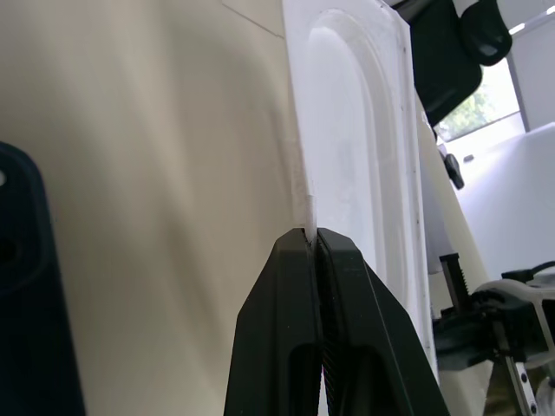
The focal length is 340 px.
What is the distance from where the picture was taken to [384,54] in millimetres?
175

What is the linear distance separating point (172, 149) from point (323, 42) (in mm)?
82

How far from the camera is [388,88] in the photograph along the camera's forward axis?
182mm

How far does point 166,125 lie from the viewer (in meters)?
0.158

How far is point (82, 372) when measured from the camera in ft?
0.330

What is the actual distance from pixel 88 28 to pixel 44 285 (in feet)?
0.362

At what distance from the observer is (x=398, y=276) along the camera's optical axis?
180 millimetres

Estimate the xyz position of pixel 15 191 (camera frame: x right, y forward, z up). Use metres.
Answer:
(-0.074, 0.096, 0.005)

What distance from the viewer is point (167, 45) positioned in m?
0.176

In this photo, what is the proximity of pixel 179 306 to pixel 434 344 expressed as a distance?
181 mm

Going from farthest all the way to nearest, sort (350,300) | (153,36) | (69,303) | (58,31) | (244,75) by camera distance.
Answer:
1. (244,75)
2. (153,36)
3. (58,31)
4. (69,303)
5. (350,300)

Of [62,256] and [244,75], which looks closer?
[62,256]

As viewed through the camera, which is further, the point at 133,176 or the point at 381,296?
the point at 133,176

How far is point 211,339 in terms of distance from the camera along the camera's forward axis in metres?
0.138

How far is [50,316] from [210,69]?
152 mm

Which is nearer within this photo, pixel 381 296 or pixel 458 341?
pixel 381 296

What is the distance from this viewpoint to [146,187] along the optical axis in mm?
139

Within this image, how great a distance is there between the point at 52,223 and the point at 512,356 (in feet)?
0.905

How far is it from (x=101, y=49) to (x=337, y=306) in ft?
0.480

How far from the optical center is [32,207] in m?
0.097

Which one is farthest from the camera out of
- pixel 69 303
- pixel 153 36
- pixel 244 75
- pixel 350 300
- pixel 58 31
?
pixel 244 75

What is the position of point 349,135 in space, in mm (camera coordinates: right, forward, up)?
(34, 164, 36)

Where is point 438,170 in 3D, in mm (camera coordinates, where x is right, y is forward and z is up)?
(269, 577, 68)
